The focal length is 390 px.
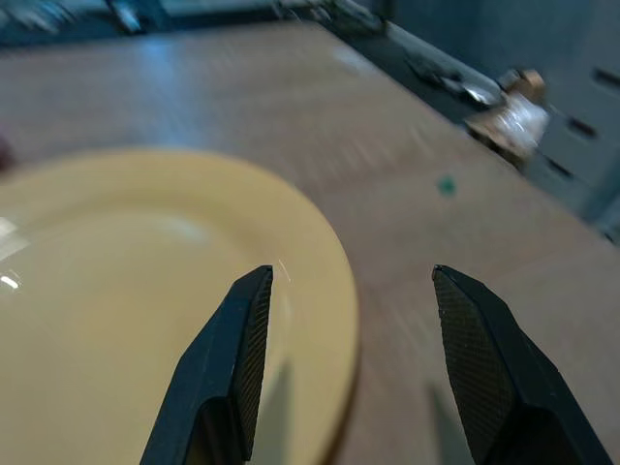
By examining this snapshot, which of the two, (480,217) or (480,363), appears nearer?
(480,363)

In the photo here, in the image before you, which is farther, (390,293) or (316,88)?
(316,88)

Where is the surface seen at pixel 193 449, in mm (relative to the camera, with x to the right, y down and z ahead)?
(-18, 34, 61)

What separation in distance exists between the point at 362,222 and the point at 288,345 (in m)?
0.089

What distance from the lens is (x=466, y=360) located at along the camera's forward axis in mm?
86

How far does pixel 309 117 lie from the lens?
304 mm

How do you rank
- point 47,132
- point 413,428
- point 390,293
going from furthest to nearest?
point 47,132 > point 390,293 > point 413,428

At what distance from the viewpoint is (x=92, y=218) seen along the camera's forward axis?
0.197 meters

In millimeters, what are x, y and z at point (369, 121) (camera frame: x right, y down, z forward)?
(45, -79, 302)

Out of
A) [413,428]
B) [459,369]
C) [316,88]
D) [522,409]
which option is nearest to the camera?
[522,409]

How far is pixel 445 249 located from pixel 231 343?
148 millimetres

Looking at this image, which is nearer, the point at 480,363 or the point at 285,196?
the point at 480,363

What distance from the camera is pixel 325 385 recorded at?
13.0cm

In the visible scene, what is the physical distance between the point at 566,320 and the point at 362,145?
15.8cm

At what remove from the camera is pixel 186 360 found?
0.240 feet

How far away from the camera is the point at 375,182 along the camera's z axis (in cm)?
23.9

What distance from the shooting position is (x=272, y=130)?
287mm

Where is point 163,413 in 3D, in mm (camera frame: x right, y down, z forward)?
(-24, 30, 65)

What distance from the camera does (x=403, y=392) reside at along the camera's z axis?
143 millimetres

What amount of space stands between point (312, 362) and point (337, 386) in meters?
0.011

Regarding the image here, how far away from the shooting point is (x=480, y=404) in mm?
79

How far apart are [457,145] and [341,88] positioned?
122 mm

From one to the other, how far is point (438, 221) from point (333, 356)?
0.355ft
